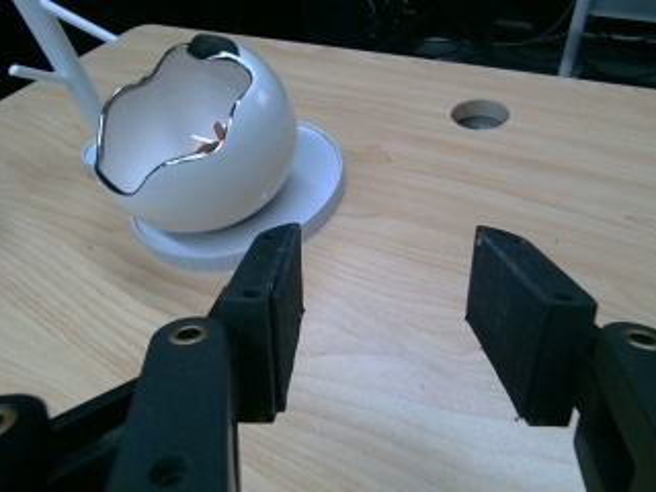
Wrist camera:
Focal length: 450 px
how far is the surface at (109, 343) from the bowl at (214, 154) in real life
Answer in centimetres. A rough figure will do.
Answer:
14cm
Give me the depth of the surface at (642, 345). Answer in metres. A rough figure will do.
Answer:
0.07m
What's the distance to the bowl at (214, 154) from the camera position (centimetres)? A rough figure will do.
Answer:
24cm
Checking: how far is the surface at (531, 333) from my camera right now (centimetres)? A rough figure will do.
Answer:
8cm
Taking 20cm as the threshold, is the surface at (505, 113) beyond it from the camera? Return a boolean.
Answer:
true
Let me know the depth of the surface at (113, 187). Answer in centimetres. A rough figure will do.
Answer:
27cm
